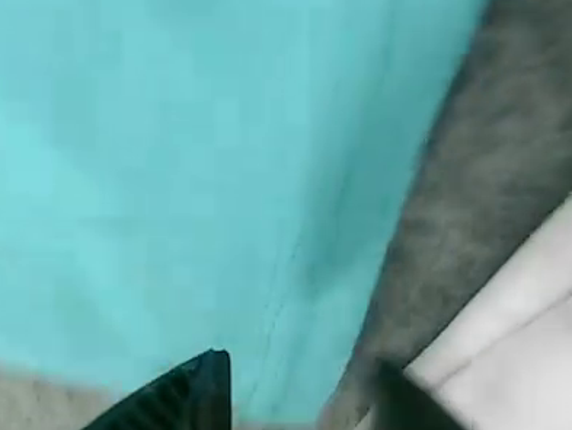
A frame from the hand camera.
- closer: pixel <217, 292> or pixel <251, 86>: pixel <251, 86>
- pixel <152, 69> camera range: 0.14 m
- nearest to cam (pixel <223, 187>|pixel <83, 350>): pixel <223, 187>
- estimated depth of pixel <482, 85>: 0.13 m
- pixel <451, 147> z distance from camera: 0.14 m
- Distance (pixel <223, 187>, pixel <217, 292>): 0.03 m
